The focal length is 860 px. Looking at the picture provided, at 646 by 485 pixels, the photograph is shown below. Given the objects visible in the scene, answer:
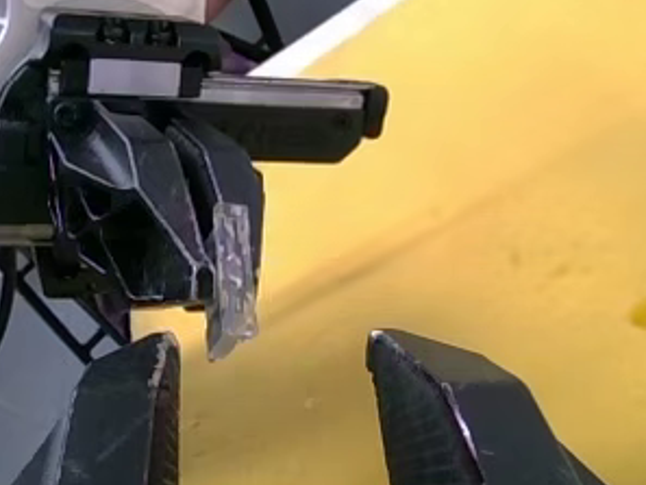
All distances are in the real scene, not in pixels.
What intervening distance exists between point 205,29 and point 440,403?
0.463 feet

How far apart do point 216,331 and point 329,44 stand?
0.500 meters

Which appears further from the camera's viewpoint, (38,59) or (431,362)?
(38,59)

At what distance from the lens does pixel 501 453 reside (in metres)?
0.071

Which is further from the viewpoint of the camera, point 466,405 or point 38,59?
point 38,59

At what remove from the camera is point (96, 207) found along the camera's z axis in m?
0.151

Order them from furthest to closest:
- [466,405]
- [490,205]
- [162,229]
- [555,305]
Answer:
1. [490,205]
2. [555,305]
3. [162,229]
4. [466,405]

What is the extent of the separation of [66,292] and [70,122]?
0.042 meters

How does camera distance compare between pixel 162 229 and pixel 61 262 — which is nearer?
pixel 162 229

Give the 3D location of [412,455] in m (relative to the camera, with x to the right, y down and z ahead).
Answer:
(0.009, 0.022, 0.086)

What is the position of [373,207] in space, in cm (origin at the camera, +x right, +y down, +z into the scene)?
(2.1, -1.5, 37.9)

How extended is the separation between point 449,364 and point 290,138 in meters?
0.127

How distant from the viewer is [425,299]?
31.6 centimetres

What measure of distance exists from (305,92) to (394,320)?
5.22 inches

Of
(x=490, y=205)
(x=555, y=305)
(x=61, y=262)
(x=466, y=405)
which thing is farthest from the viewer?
(x=490, y=205)

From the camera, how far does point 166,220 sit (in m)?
0.124

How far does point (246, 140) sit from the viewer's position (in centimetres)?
20.2

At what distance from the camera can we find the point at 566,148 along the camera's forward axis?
0.340 meters

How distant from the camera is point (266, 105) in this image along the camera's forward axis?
0.199 meters

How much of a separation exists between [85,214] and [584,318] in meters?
0.171

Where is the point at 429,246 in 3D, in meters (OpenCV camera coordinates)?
(0.040, 0.002, 0.338)

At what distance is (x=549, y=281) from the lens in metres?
0.291

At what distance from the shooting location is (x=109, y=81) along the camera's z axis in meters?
0.182
